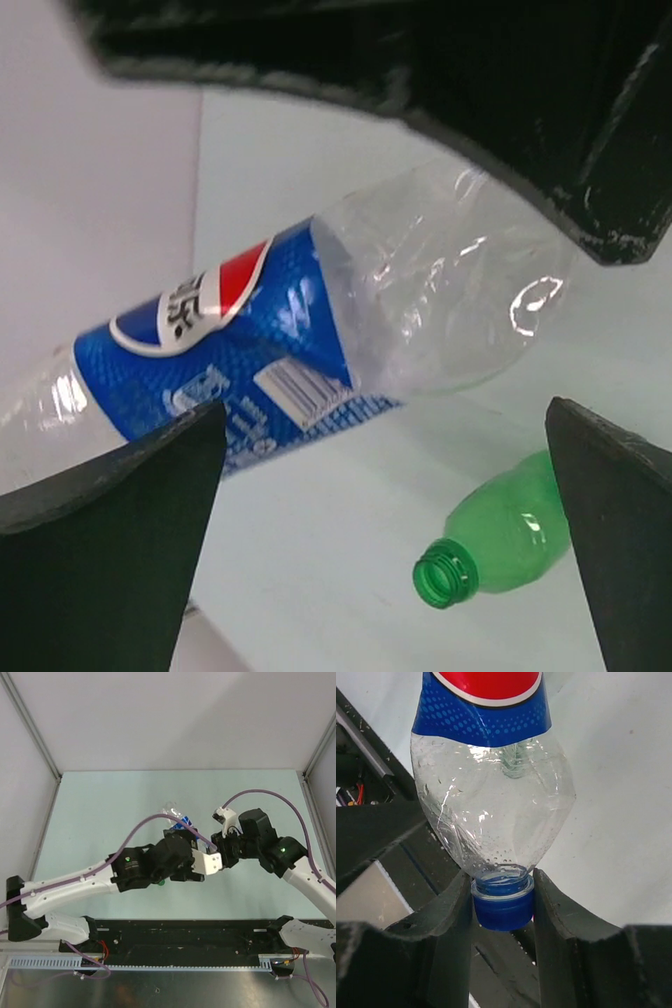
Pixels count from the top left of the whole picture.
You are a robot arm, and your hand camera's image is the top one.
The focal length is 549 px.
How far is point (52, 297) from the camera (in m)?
0.597
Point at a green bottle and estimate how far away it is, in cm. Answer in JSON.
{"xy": [508, 535], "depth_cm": 28.6}
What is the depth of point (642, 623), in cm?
9.1
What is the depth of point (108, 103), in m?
0.582
